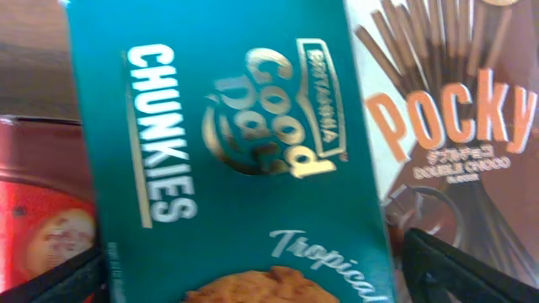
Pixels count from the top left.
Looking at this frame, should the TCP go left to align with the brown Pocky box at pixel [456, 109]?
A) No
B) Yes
A
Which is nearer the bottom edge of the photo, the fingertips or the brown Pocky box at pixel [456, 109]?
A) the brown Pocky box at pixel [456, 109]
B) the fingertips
B
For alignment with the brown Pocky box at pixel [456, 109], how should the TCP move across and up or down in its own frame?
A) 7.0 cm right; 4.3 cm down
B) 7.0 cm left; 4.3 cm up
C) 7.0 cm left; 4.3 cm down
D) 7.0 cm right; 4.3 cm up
D
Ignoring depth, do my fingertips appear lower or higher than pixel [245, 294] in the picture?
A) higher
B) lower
A
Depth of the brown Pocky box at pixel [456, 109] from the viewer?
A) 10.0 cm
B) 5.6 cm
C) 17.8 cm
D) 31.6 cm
A
